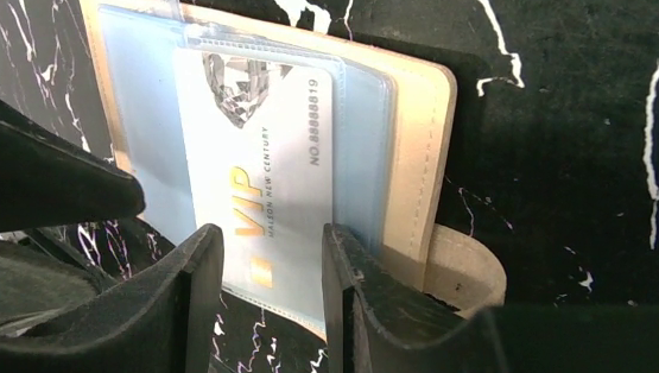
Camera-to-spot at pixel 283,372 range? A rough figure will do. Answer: 21 cm
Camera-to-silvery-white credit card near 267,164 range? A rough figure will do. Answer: 15 cm
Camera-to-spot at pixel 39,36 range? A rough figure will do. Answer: 26 cm
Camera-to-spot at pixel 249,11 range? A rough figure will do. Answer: 15 cm
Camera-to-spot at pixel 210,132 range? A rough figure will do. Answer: 16 cm
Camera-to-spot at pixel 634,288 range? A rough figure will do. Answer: 11 cm
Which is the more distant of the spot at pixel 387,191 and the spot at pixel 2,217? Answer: the spot at pixel 2,217
